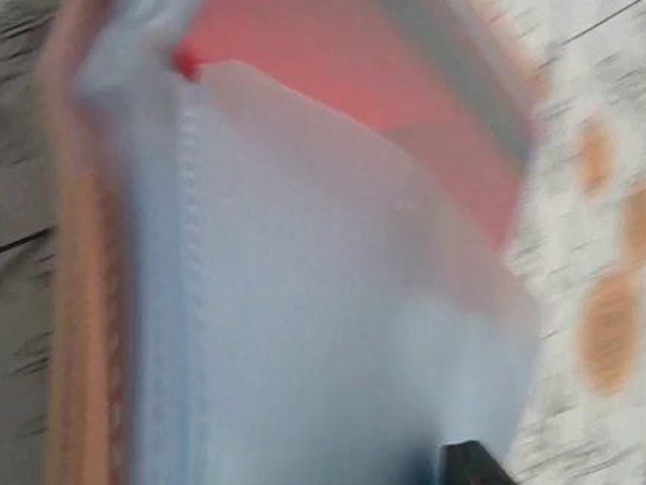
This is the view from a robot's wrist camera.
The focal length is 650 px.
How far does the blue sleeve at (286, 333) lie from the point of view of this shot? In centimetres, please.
Around 8.9 cm.
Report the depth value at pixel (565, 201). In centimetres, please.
Around 18.1 cm.
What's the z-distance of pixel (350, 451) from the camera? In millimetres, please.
Around 92 mm.
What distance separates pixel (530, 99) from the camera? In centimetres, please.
Around 16.4 cm.
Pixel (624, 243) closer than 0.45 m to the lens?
Yes.
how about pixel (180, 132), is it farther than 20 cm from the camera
No.
